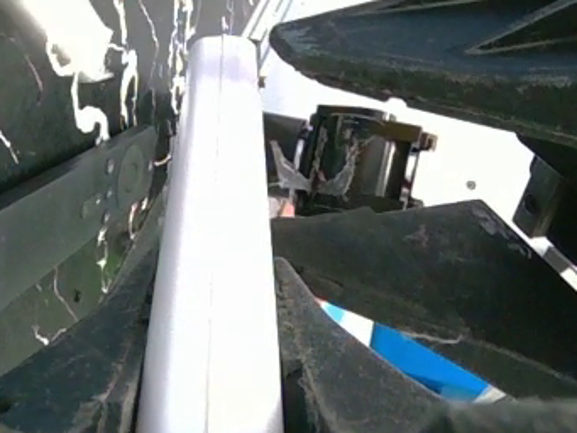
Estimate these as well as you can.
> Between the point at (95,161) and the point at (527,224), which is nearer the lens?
point at (527,224)
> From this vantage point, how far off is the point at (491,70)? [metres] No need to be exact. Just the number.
0.14
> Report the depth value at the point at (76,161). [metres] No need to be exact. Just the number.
0.30
